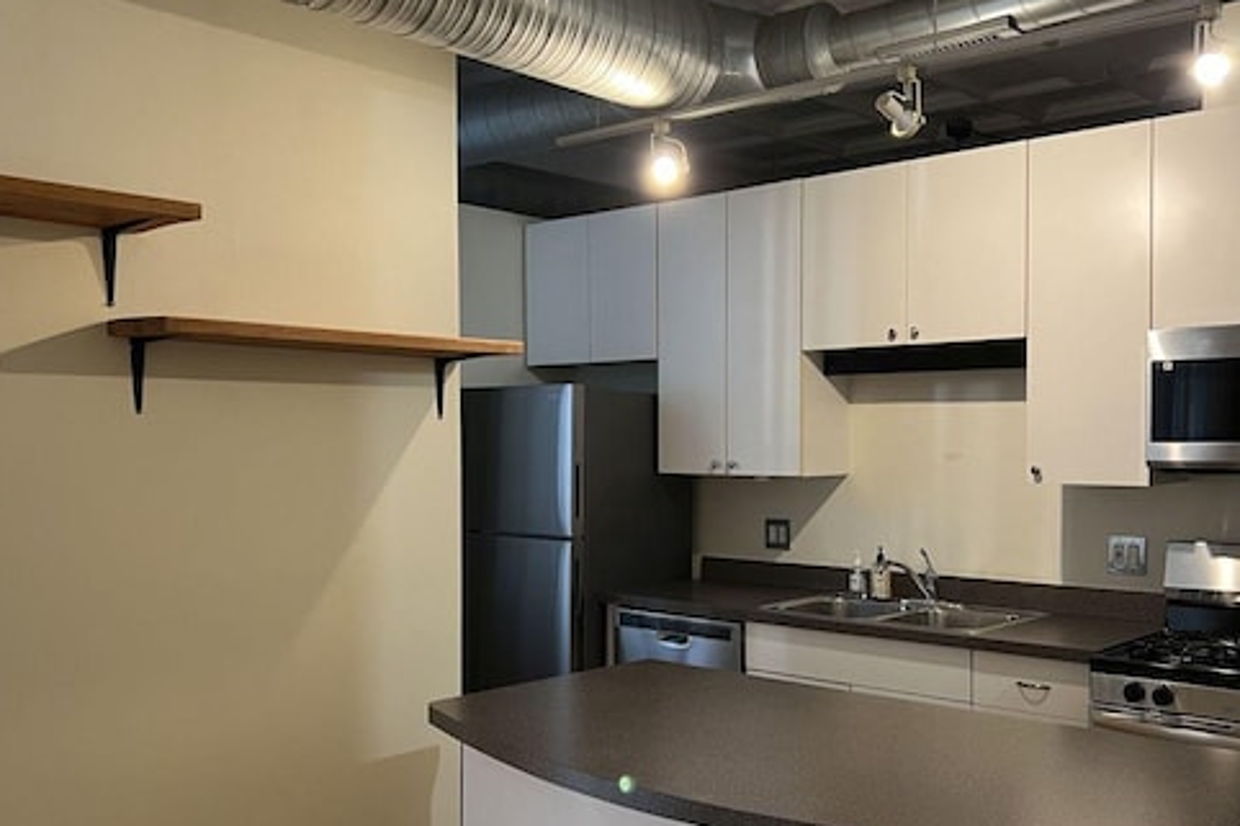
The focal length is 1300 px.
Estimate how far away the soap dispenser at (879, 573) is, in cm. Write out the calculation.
Opposite edges: (879, 546), (881, 600)
Physical size ≈ 19.0 cm
Size in pixels = √((881 − 879)² + (600 − 546)²) = 54 px
Depth = focal length × physical size / size in pixels = 1300 × 19.0 / 54 = 457.4 cm
